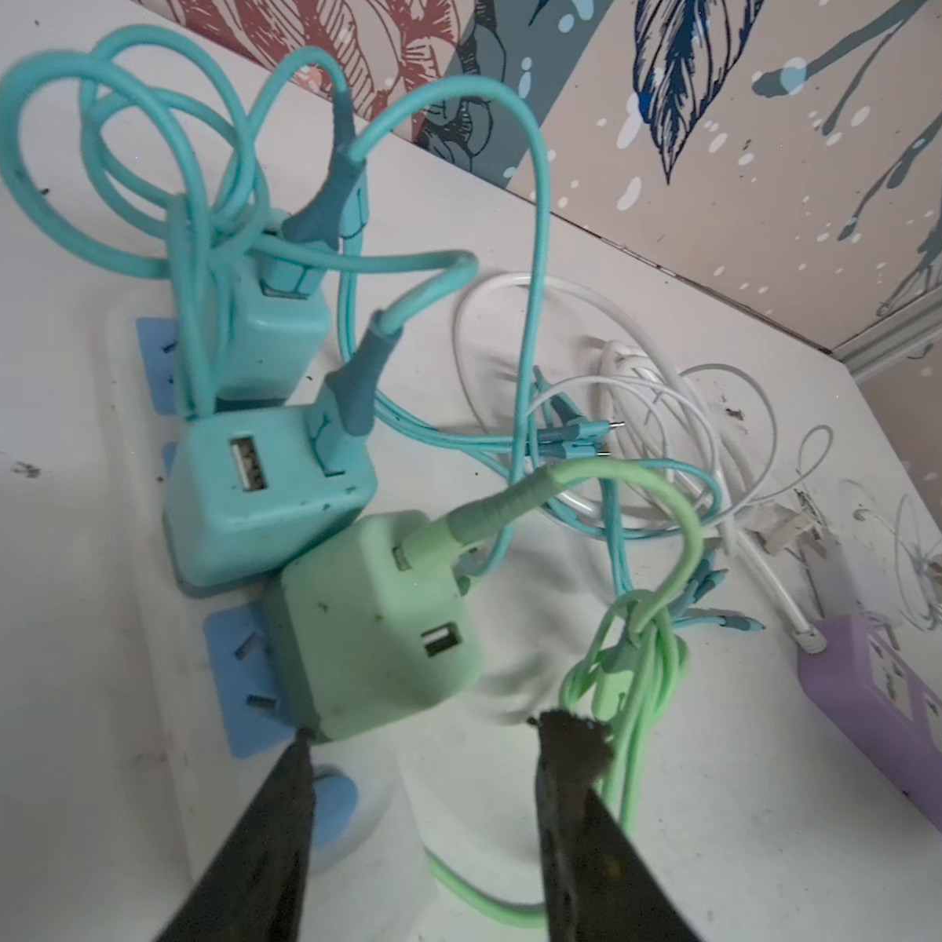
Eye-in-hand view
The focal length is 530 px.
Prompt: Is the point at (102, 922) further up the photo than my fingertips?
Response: No.

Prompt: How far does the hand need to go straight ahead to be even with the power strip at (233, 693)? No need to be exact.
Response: 3 cm.

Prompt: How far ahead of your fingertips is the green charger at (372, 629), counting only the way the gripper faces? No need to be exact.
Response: 3 cm in the pointing direction.

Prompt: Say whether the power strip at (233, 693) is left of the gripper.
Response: Yes.

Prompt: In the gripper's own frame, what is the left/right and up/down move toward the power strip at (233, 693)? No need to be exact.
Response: The alignment correction needed for the power strip at (233, 693) in the gripper's own frame is 5 cm to the left and 2 cm down.

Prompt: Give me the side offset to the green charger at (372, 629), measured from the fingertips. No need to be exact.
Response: 1 cm to the left to line up with the green charger at (372, 629).

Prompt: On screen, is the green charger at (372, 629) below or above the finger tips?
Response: The green charger at (372, 629) appears above the finger tips in the 2D image.

